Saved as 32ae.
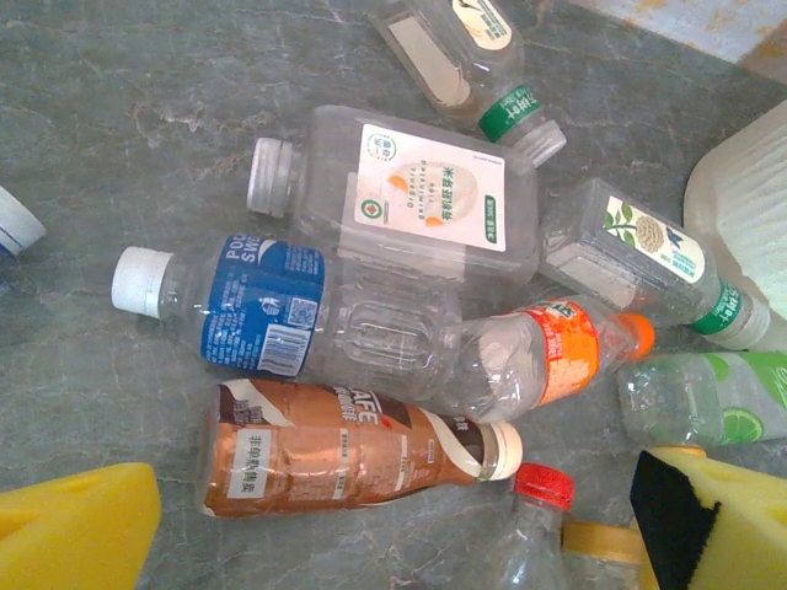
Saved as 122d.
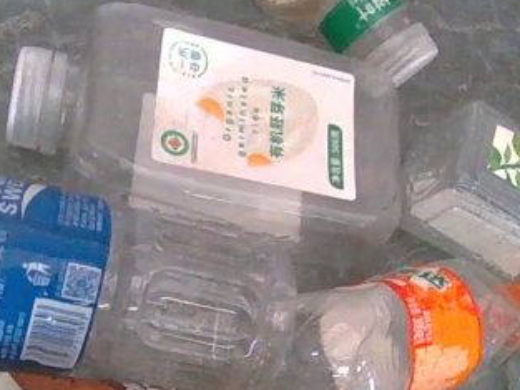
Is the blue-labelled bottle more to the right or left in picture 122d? Left
